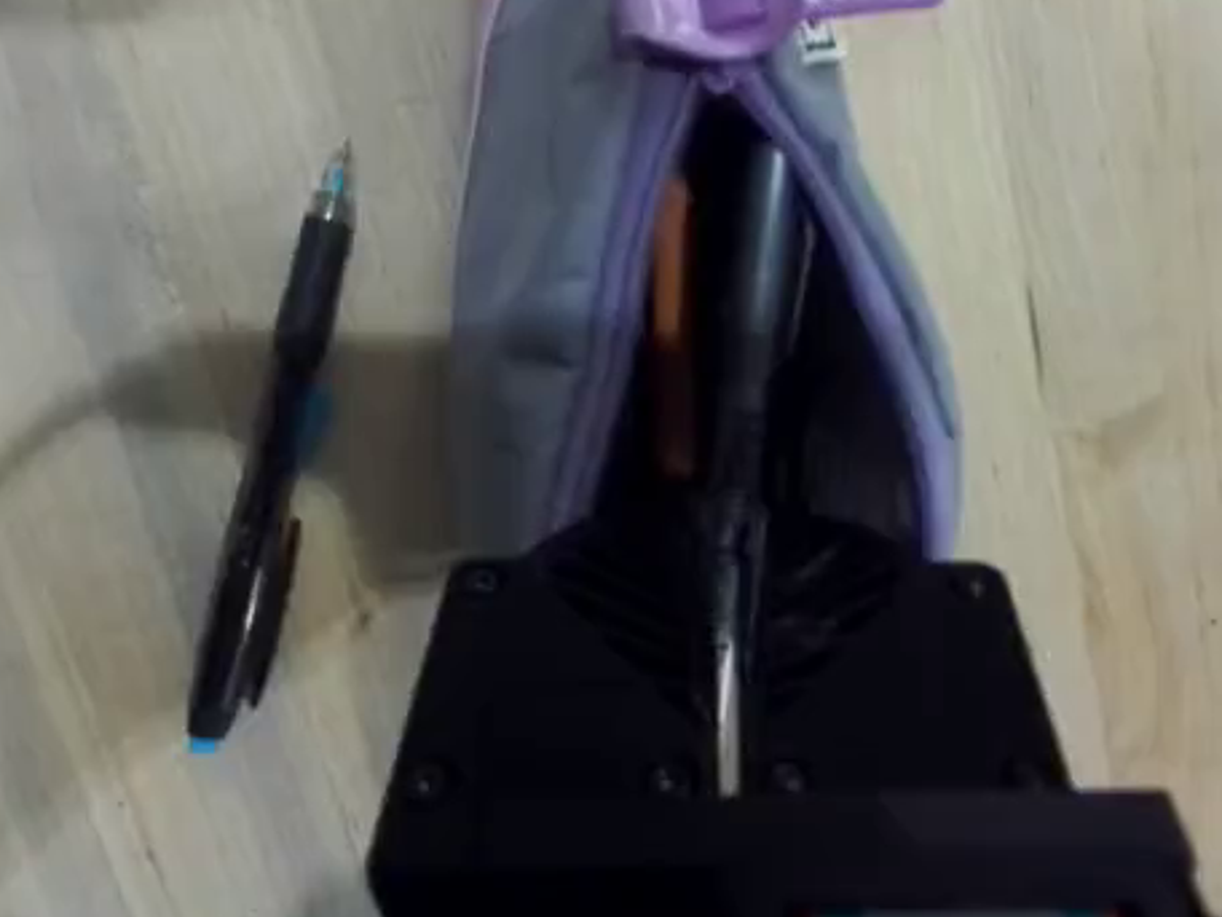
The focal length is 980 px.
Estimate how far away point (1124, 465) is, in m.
0.322
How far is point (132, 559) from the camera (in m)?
0.234
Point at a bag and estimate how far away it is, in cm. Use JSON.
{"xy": [590, 103], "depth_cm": 19.0}
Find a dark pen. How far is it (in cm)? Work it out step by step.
Pixel: (263, 532)
Edge pixels: (215, 747), (350, 154)
Span in pixels = sqrt((350 - 215)**2 + (747 - 154)**2) = 608 px
True span ~ 14.8 cm
Depth = focal length * true span / span in pixels = 980 * 14.8 / 608 = 23.9 cm
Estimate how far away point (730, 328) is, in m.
0.193
